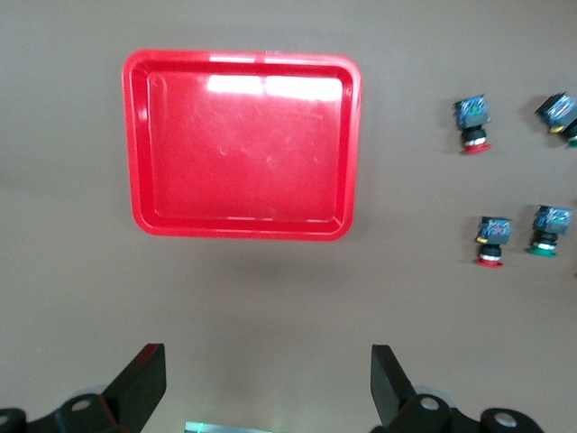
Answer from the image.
* **red tray in view:** true
